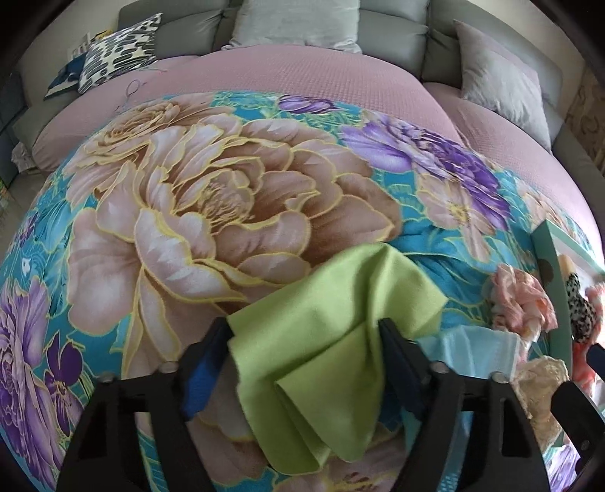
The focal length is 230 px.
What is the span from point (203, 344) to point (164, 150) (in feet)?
0.60

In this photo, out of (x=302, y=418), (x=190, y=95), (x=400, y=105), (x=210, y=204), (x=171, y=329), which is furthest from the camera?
(x=400, y=105)

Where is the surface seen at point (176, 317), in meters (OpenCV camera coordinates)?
(-0.070, 0.031, 0.113)

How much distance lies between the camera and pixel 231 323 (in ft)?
0.33

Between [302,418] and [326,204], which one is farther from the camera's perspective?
[326,204]

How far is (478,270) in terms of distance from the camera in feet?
0.45

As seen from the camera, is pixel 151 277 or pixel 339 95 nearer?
pixel 151 277

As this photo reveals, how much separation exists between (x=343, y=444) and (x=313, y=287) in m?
0.08

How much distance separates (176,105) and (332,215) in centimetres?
27.4

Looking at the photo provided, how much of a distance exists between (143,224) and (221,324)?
3.81 inches

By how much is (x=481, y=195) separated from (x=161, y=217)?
286 millimetres

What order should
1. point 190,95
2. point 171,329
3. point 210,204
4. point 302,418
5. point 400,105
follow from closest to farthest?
point 302,418, point 171,329, point 210,204, point 190,95, point 400,105

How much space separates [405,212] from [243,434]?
0.17 m

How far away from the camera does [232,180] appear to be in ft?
0.52

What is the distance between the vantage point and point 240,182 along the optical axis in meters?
0.16

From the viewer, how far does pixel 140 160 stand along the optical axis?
164 mm

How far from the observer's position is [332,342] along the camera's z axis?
100 millimetres

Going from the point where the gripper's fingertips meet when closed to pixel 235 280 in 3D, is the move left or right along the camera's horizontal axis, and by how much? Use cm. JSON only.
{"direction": "left", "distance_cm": 3.6}

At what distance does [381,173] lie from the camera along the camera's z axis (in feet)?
0.57

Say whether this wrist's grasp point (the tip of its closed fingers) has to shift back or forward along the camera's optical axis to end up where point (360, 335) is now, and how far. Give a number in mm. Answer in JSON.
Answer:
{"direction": "back", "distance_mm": 29}

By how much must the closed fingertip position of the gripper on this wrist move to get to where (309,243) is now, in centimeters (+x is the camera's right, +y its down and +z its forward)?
(0.5, -4.5, 0.6)

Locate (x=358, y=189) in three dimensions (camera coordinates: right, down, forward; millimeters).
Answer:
(42, -53, 163)

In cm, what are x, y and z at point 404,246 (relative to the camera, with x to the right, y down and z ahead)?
(6.7, -0.9, 14.0)

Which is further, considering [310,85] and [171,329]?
[310,85]

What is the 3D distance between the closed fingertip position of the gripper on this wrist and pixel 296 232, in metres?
0.05

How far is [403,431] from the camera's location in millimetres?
89

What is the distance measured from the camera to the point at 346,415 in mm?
87
